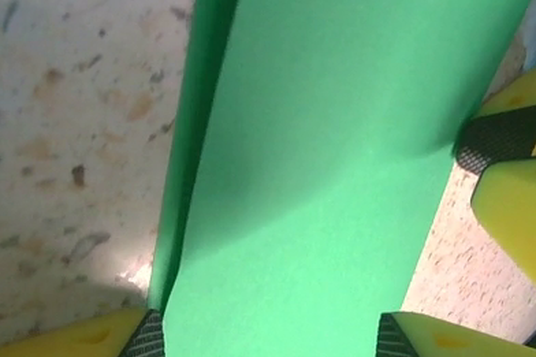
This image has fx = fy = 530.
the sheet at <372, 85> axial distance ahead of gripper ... 3 cm
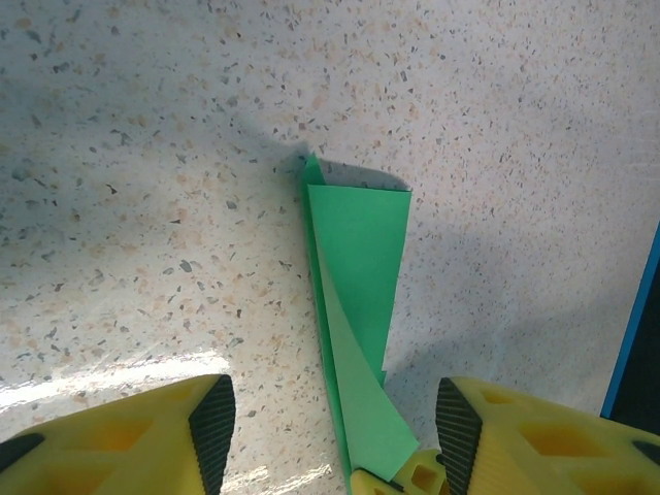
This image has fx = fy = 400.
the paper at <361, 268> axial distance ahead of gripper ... 10 cm
